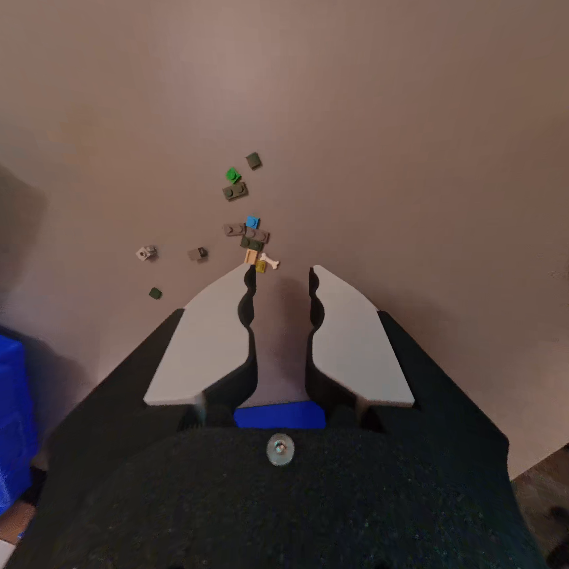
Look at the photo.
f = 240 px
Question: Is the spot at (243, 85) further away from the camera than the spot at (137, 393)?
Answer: Yep.

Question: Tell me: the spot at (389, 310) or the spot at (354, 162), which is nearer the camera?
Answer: The spot at (354, 162).

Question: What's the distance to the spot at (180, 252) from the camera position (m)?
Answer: About 0.192 meters.

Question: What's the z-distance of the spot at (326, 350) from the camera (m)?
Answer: About 0.076 meters.

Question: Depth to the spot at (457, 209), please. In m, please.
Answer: About 0.159 meters.

